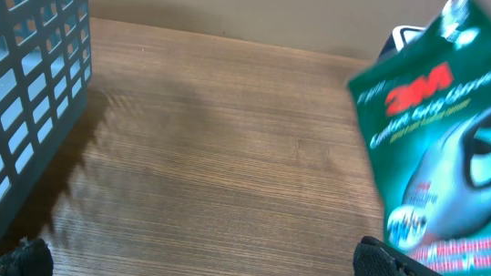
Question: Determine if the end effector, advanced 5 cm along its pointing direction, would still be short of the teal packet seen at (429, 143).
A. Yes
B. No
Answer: A.

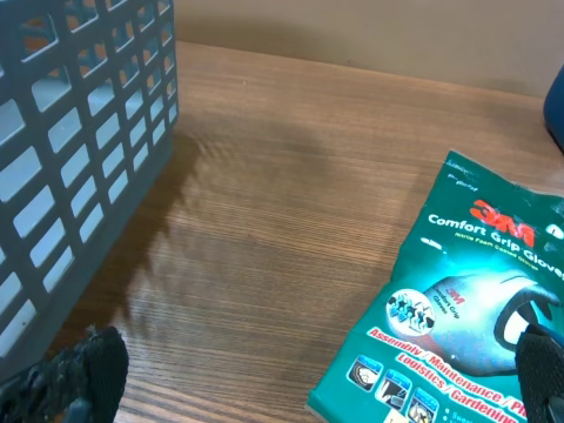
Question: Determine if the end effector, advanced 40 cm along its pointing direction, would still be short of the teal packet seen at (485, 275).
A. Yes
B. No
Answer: B.

